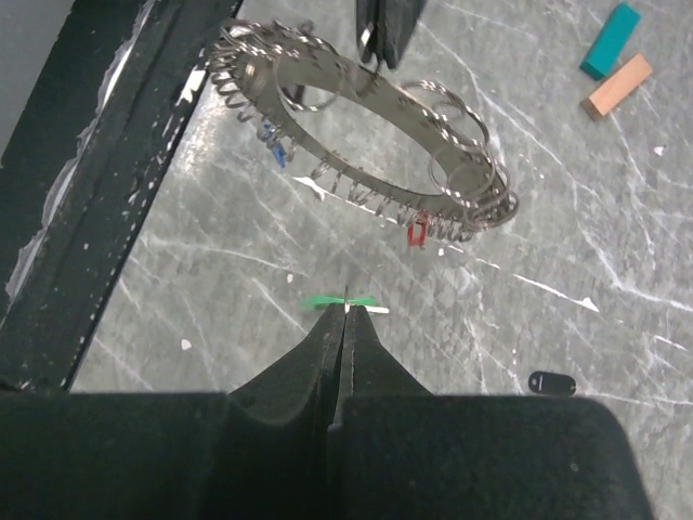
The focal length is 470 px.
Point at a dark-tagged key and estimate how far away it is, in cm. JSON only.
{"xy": [548, 384], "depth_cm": 46.0}
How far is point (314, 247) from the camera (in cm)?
42.6
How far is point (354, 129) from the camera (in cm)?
43.2
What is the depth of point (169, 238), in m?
0.406
